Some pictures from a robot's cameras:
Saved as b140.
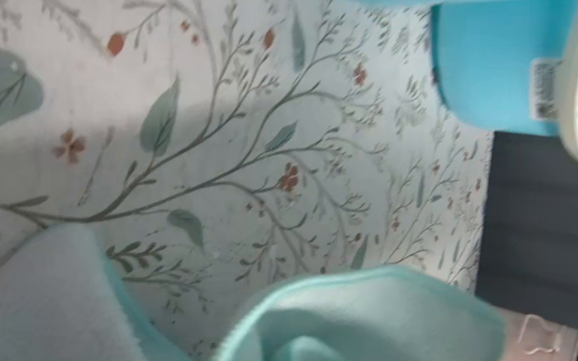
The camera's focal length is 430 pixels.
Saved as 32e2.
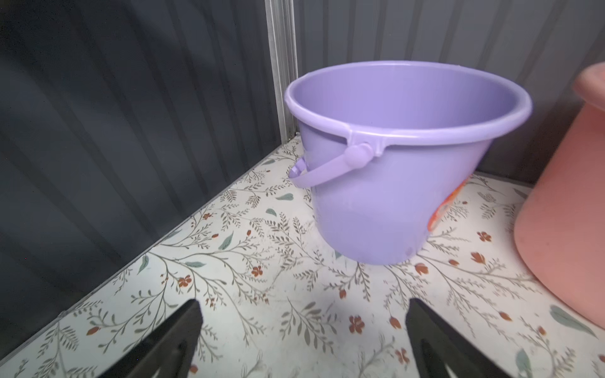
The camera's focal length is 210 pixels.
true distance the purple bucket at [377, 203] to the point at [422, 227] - 66 mm
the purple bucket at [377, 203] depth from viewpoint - 185 mm
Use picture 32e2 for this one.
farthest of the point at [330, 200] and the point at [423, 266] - The point at [423, 266]
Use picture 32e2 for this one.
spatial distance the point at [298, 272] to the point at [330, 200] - 104 mm
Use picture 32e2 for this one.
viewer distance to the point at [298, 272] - 264 mm
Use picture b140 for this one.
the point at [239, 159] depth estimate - 204 mm
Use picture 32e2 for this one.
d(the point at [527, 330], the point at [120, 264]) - 512 mm
